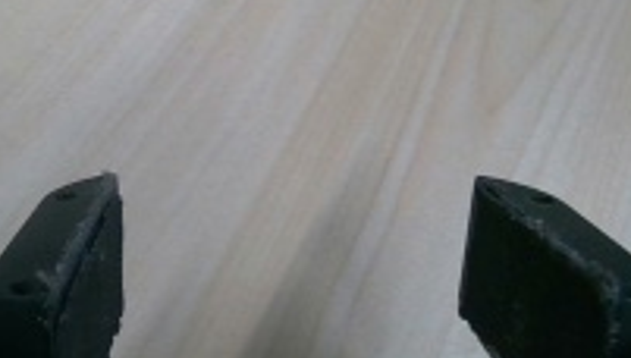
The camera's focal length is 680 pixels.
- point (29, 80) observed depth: 14 centimeters
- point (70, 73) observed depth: 14 centimeters
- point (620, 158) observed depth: 17 centimeters
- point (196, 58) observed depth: 15 centimeters
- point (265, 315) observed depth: 13 centimeters
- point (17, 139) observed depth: 13 centimeters
